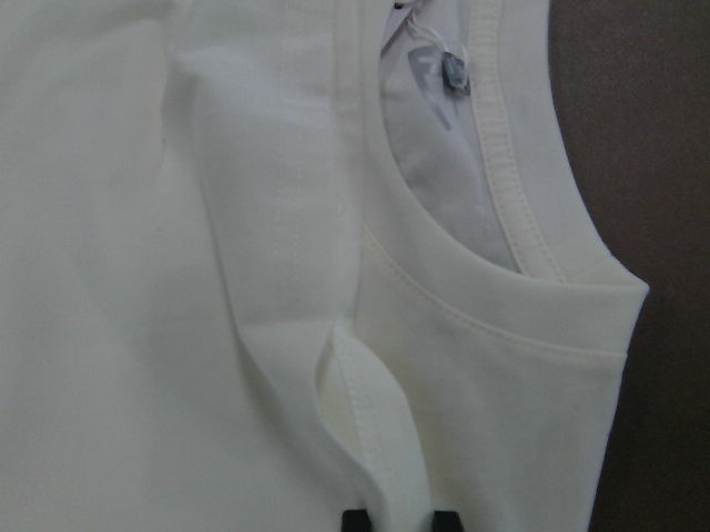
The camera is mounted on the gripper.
Query: Depth estimate for point [64, 115], please.
Result: 228 mm.
Query: Depth estimate for point [127, 341], please.
Result: 197 mm.
Query: Depth estimate for point [114, 29], please.
Result: 232 mm.
Query: Depth estimate for point [283, 133], please.
Result: 192 mm.
